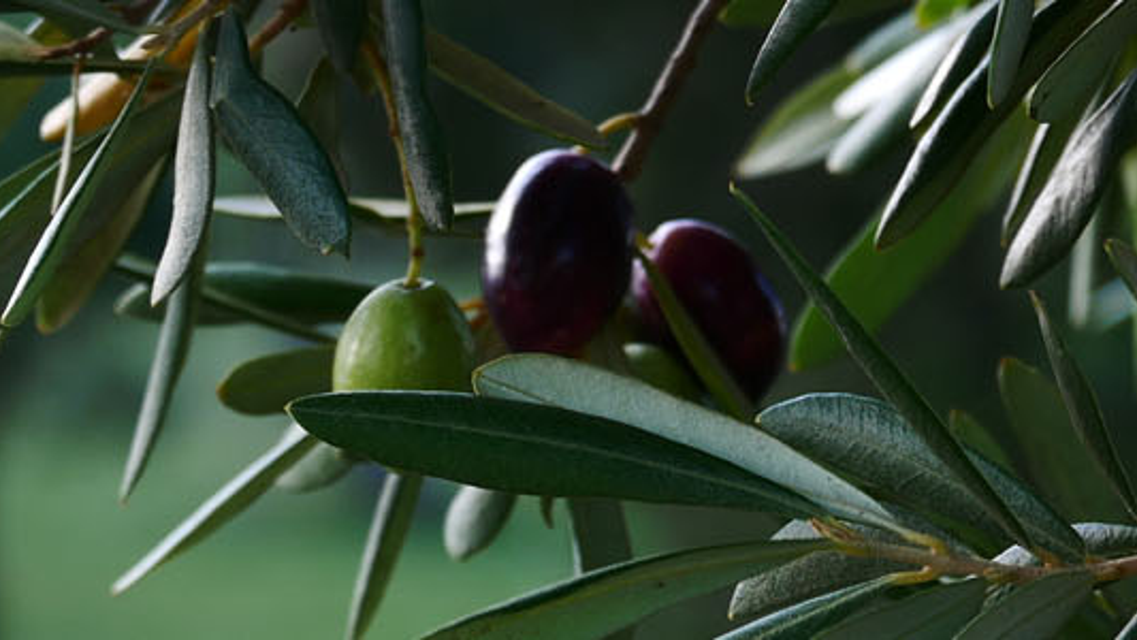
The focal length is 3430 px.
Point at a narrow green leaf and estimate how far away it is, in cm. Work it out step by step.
Position in the image: (532, 446)
Opposite edges: (293, 406), (818, 508)
Size in the image = √((818 − 293)² + (508 − 406)²) = 535 px
Real size ≈ 5.7 cm
Depth = focal length × real size ÷ size in the image = 3430 × 5.7 ÷ 535 = 36.5 cm
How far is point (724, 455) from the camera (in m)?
0.379
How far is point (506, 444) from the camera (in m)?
0.365
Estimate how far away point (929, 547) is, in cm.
39.5
